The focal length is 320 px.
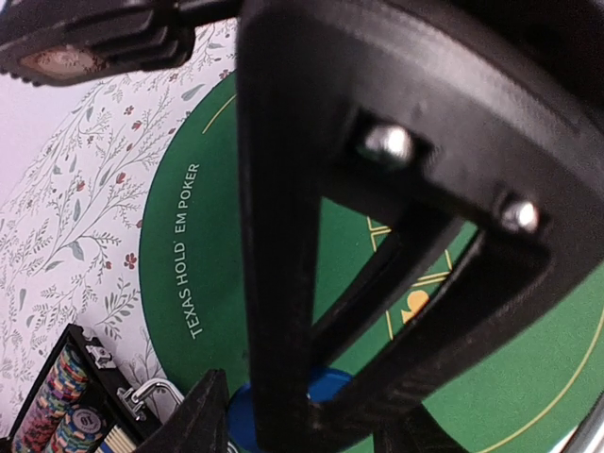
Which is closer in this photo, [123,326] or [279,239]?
[279,239]

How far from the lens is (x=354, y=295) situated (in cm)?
9.1

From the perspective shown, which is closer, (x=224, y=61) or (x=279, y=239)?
(x=279, y=239)

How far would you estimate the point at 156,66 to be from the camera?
68mm

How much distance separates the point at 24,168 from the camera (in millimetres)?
393

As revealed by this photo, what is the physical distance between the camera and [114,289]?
0.278 metres

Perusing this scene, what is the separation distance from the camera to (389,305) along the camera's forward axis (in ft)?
0.295

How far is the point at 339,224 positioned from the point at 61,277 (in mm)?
317

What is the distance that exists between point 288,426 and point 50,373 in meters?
0.297

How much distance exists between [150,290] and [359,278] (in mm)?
234

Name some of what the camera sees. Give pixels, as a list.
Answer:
- flat blue button disc [329,386]

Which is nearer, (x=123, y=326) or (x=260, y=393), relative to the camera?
(x=260, y=393)

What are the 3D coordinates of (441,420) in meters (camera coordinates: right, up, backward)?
(0.101, -0.141, -0.184)

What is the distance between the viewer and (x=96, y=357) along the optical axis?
22.5 cm

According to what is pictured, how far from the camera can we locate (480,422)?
17.6 centimetres

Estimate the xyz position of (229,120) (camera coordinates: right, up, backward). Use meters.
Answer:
(-0.072, 0.105, -0.315)

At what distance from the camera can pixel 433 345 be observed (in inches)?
1.85

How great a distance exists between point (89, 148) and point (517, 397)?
534 mm
